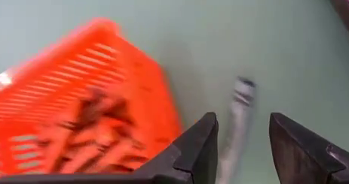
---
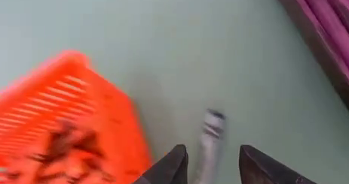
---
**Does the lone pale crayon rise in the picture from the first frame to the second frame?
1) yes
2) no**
2) no

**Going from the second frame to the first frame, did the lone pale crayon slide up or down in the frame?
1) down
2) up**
2) up

